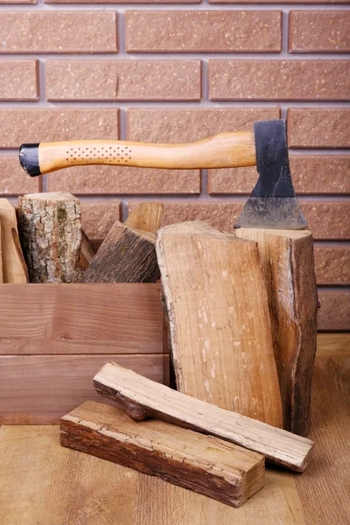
which is bigger between the axe head at (272, 183) and the brown brick at (123, 80)
brown brick
Which sits in front relative to the camera, the wooden axe handle at (142, 153) or the brown brick at (123, 80)?
wooden axe handle
Longest visible extent of the wooden axe handle at (142, 153)? (Unit: meters) Leave out the unit.
0.32
